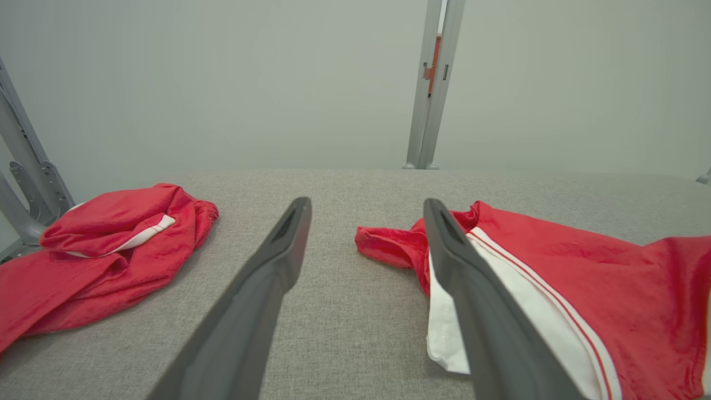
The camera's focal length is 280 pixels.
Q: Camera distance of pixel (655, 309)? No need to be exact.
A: 210 mm
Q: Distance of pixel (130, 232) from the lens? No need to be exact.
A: 244 mm
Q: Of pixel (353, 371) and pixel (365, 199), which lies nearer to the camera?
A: Pixel (353, 371)
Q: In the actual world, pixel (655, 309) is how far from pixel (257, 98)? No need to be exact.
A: 734 mm
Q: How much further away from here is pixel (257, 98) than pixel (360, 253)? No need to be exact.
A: 384 mm
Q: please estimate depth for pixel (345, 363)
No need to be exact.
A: 194 mm
